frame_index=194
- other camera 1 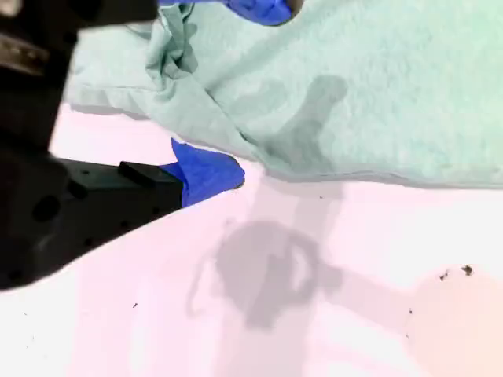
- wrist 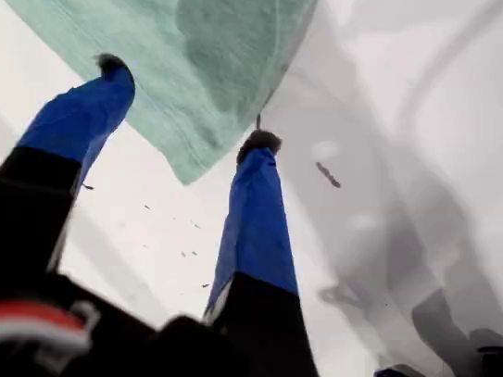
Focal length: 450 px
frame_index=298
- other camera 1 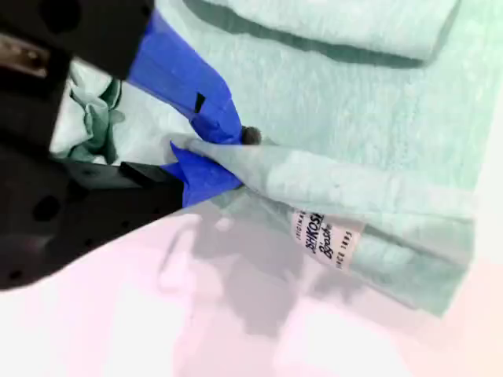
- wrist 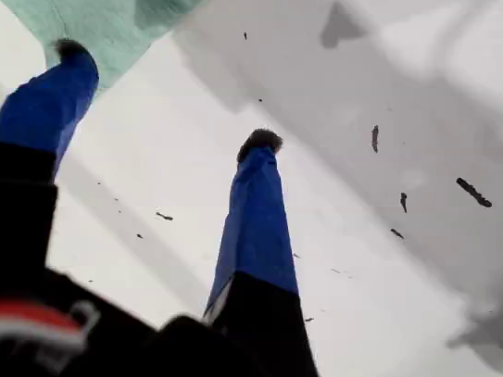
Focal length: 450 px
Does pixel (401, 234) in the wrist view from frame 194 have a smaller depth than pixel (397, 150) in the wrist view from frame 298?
no
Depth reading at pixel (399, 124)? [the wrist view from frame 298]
approx. 15.7 centimeters
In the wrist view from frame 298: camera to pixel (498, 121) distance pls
approx. 14.3 centimeters
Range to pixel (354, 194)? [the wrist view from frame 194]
approx. 19.5 centimeters
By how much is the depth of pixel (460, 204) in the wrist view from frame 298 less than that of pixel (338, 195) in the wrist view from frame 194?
3.3 centimeters
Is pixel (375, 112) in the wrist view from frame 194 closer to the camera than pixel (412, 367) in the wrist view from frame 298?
yes
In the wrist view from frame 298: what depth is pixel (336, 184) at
approx. 18.0 centimeters
